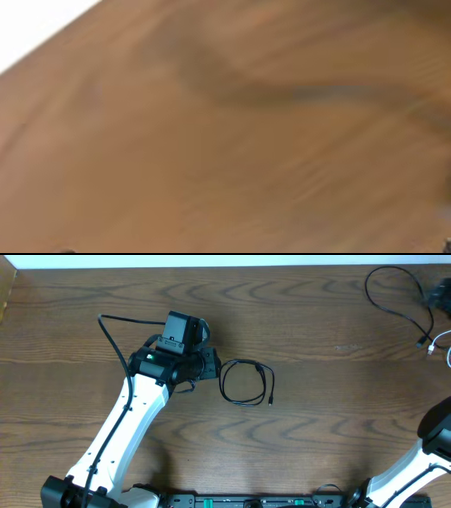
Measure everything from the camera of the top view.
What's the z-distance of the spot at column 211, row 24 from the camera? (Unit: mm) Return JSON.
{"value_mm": 341}
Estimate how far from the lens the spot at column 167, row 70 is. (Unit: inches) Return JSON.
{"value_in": 13.9}
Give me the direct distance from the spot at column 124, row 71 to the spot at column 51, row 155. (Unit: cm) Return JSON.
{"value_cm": 11.6}
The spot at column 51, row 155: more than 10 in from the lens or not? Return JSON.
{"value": true}
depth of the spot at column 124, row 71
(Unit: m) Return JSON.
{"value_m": 0.374}
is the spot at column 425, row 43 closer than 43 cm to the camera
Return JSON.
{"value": true}
